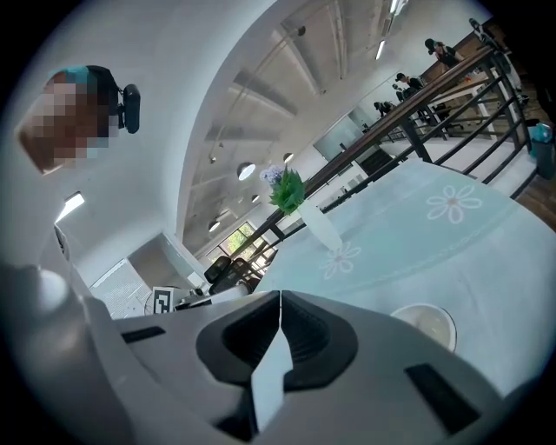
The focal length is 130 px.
the spot at (296, 135) depth estimate	5.05m
the spot at (242, 145) z-depth	3.73m
the spot at (400, 209)-to-spot at (337, 121) depth gap	3.91m
depth diff the spot at (179, 249) - the spot at (170, 131)	1.15m
Euclidean distance the spot at (337, 121) to the spot at (400, 209)	6.03m
the spot at (331, 242) z distance from camera	0.45m
real distance the spot at (242, 145) to the spot at (170, 131)	2.89m
